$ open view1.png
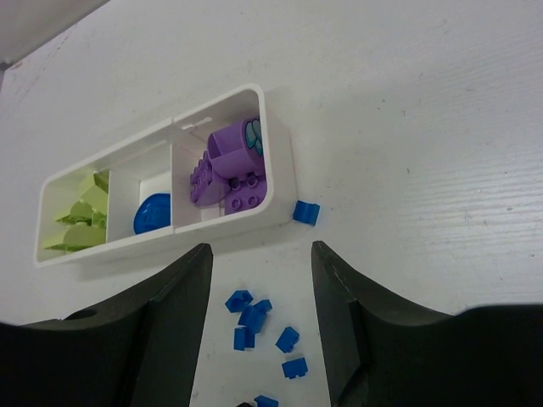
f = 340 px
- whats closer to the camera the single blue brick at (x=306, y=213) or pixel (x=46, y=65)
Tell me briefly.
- Going with the single blue brick at (x=306, y=213).
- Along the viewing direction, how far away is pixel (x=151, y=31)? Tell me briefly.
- The depth is 42.9cm.
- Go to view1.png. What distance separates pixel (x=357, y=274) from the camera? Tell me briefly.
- Maybe 10.2cm.
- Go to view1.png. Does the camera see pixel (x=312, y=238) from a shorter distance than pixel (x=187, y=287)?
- no
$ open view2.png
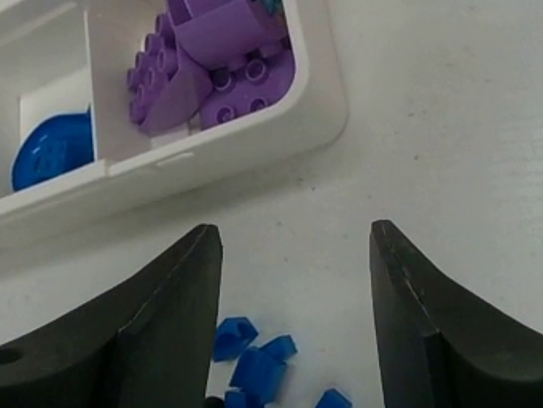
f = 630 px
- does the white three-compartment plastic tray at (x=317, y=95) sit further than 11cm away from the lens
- yes
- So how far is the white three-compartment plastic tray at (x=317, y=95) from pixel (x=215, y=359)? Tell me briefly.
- Close to 11.5cm.
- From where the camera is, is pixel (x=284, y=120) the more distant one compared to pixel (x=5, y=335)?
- no
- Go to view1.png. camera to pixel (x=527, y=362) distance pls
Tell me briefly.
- Approximately 3.0cm.
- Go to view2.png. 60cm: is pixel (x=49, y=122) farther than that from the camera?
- no
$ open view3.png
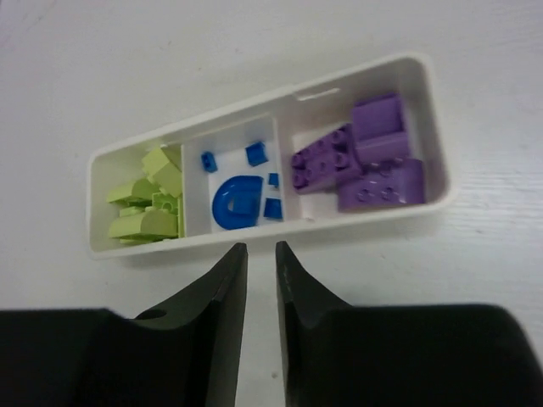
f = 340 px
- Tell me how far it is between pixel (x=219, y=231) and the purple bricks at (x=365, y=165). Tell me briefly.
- I get 14.2cm.
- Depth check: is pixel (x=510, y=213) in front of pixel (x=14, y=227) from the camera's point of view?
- yes
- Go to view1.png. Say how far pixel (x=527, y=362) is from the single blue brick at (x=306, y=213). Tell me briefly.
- Estimated: 22.7cm.
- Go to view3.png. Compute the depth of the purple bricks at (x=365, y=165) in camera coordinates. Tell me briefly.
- 21.6cm.
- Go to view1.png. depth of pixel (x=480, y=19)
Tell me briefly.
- Around 22.9cm.
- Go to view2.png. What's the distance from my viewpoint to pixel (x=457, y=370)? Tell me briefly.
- It's about 6.3cm away.
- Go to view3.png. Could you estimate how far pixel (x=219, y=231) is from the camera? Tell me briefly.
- Estimated at 29.6cm.
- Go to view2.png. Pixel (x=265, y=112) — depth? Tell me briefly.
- Roughly 19.6cm from the viewpoint.
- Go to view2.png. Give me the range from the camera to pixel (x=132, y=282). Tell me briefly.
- Around 10.8cm.
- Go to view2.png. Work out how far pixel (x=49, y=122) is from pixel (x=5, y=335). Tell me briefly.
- Around 10.8cm.
